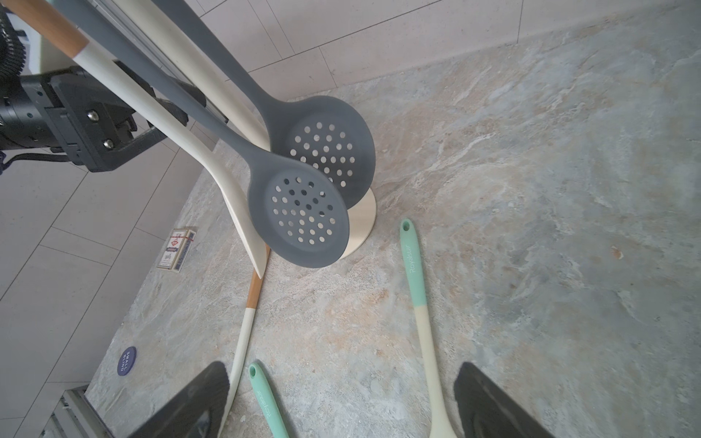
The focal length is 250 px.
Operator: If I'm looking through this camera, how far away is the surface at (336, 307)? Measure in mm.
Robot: 335 millimetres
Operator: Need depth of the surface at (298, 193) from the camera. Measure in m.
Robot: 0.209 metres
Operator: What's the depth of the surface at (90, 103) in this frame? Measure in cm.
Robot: 21.1 centimetres
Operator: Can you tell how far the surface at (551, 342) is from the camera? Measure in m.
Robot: 0.224 metres
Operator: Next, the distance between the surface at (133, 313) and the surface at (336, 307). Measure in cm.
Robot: 50.8 centimetres
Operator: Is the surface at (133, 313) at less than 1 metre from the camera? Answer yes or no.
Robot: Yes
